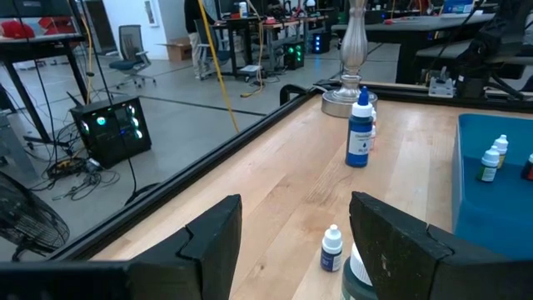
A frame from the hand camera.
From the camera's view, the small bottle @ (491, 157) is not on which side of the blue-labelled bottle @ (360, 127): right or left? left
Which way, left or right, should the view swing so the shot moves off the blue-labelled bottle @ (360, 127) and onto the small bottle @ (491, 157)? right
